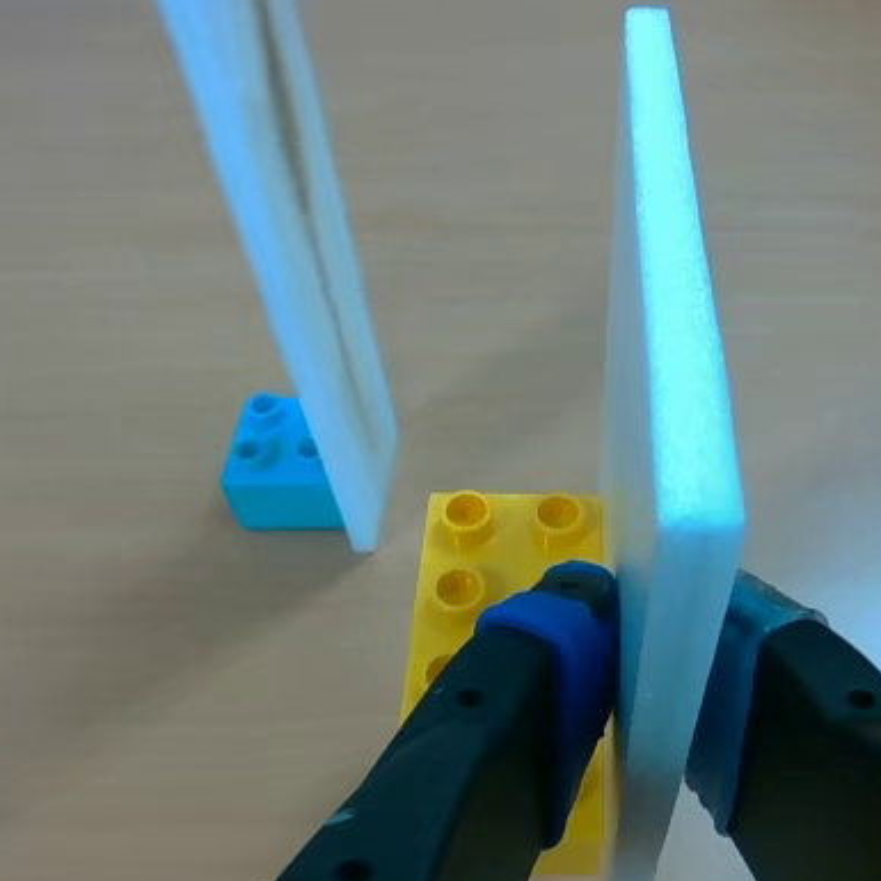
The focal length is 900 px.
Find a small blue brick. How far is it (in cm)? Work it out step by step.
Location: (280, 461)
Endpoints: (245, 404), (293, 530)
Apparent size = √((293 - 245)² + (530 - 404)²) = 135 px
Real size ≈ 3.3 cm
Distance from the camera = focal length × real size / apparent size = 900 × 3.3 / 135 = 22.0 cm
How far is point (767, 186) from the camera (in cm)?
31.8
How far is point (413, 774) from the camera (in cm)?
8.0
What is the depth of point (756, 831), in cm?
10.7
